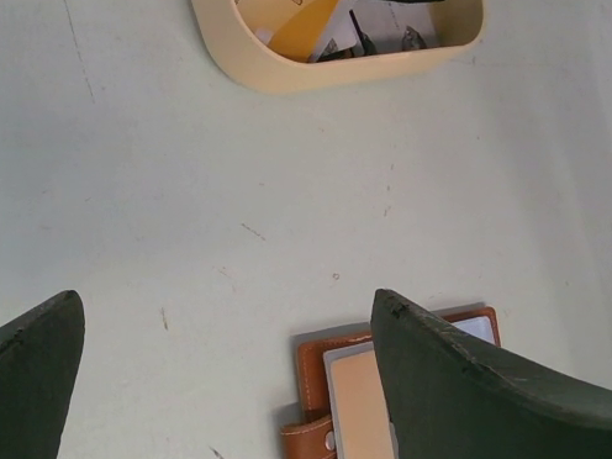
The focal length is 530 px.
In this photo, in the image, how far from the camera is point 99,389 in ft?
0.74

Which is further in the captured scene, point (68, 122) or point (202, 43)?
point (202, 43)

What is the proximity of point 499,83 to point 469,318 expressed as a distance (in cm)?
18.8

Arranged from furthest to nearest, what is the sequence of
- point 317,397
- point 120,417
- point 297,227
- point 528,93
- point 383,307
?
point 528,93 → point 297,227 → point 317,397 → point 120,417 → point 383,307

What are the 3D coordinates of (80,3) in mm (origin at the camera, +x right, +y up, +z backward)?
(-112, 113, -252)

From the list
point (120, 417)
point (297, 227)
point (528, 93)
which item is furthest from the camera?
point (528, 93)

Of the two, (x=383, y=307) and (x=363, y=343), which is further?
(x=363, y=343)

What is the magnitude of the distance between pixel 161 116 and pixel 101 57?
0.133 feet

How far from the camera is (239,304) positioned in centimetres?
27.1

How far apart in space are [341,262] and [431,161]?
0.349ft

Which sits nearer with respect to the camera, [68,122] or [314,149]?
[68,122]

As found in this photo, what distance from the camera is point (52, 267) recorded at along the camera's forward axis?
0.22m

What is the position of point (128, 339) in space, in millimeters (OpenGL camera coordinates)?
(-82, -51, -236)

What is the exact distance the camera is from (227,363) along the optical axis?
0.26 m

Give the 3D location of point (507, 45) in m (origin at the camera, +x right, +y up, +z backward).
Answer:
(0.155, 0.144, -0.441)

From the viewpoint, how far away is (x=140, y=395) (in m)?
0.23

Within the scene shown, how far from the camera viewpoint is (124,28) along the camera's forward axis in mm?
262

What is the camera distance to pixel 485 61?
1.385 ft

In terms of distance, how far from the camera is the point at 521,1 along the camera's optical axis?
18.29 inches

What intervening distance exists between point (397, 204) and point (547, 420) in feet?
0.91

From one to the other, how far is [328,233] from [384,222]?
4.3 centimetres

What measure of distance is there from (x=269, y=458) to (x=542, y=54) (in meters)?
0.39

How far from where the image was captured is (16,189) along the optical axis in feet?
0.72
